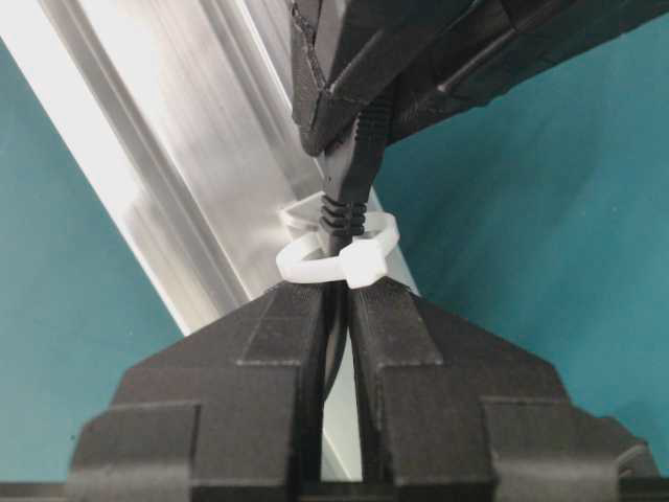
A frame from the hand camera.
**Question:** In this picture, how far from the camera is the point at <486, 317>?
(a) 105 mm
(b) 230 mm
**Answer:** b

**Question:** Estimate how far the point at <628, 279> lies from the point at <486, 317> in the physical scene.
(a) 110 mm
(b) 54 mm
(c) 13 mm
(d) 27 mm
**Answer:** b

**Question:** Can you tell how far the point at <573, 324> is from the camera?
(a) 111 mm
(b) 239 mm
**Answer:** b

